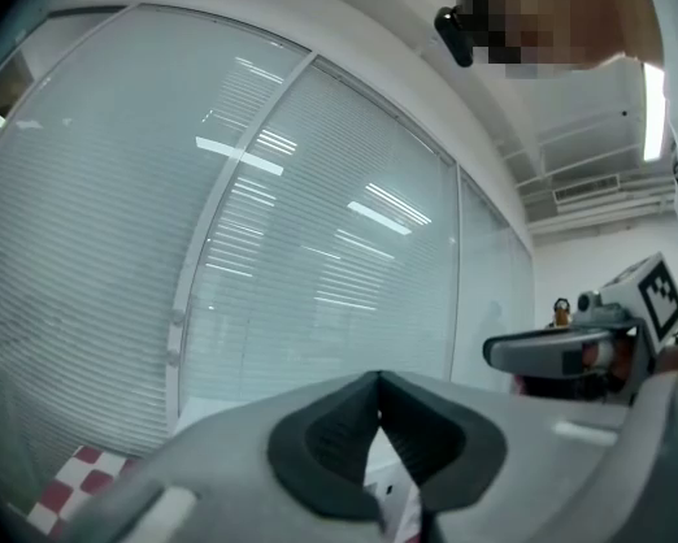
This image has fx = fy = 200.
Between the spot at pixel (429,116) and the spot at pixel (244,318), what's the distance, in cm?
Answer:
165.7 cm
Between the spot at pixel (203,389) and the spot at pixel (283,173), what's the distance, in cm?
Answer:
67.2 cm
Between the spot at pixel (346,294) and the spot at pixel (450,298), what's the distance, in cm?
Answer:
65.7 cm
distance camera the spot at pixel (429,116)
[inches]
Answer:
43.9 in
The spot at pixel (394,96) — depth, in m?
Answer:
0.962 m
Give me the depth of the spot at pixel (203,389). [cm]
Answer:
42.1 cm
